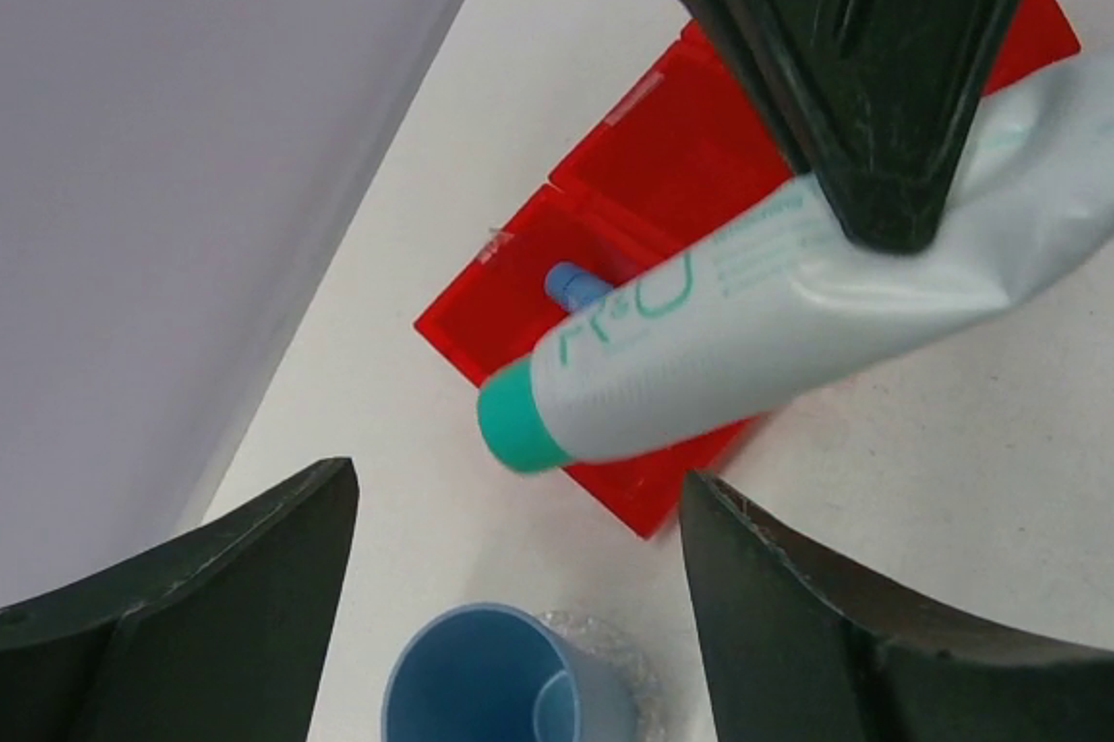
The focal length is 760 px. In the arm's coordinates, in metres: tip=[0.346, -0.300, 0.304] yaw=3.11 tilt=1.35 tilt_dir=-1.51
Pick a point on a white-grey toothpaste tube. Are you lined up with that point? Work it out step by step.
White-grey toothpaste tube: at (772, 310)
Going straight down, the gripper lands at: (749, 658)
Offset right in the picture ≈ 0.052 m
Offset up in the picture ≈ 0.024 m
Picture right, in the arm's axes = (cos(yaw), sin(yaw)) = (cos(3.11), sin(3.11)) = (-1.000, 0.032)
Picture up, in the arm's axes = (-sin(yaw), cos(yaw)) = (-0.032, -1.000)
Move = offset right × picture right + offset up × picture up = 0.052 × (-1.000, 0.032) + 0.024 × (-0.032, -1.000) = (-0.053, -0.022) m
Goal = tip + move = (0.346, -0.300) + (-0.053, -0.022) = (0.293, -0.322) m
Length of the move = √((-0.053)² + (-0.022)²) = 0.057 m
Lined up (within 0.02 m)? 0.057 ≥ 0.02, so no
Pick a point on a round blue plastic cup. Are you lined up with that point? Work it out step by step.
Round blue plastic cup: at (507, 721)
Going straight down, the gripper lands at: (749, 658)
Offset right in the picture ≈ -0.119 m
Offset up in the picture ≈ -0.032 m
Picture right, in the arm's axes = (cos(yaw), sin(yaw)) = (cos(3.11), sin(3.11)) = (-1.000, 0.032)
Picture up, in the arm's axes = (-sin(yaw), cos(yaw)) = (-0.032, -1.000)
Move = offset right × picture right + offset up × picture up = -0.119 × (-1.000, 0.032) + (-0.032) × (-0.032, -1.000) = (0.120, 0.028) m
Goal = tip + move = (0.346, -0.300) + (0.120, 0.028) = (0.466, -0.272) m
Length of the move = √(0.120² + 0.028²) = 0.123 m
Lined up (within 0.02 m)? 0.123 ≥ 0.02, so no
